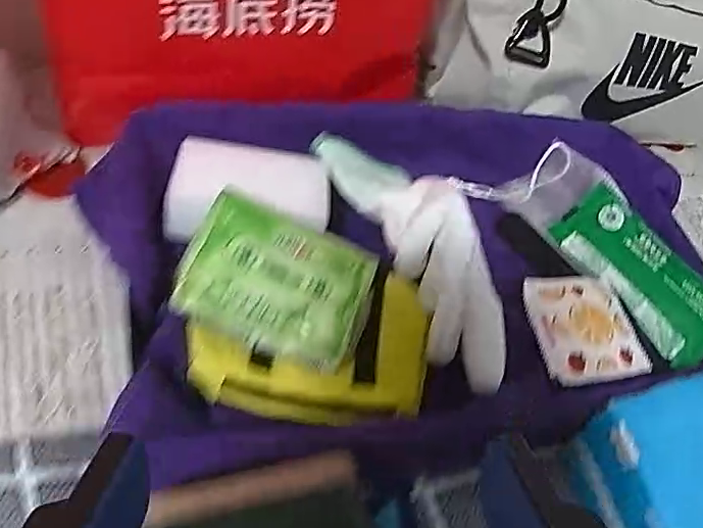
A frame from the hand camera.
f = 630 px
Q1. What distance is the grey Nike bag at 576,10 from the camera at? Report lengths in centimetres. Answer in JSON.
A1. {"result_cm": 36.7}

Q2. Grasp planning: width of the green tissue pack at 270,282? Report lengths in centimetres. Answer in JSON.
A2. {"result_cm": 5.4}

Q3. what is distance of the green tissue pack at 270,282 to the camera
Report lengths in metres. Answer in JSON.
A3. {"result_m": 0.248}

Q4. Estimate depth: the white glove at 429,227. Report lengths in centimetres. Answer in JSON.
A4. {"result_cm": 25.5}

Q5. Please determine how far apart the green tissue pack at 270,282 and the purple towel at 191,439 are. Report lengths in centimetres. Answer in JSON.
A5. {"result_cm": 6.9}

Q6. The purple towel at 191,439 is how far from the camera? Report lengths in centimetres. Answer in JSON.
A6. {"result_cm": 23.0}

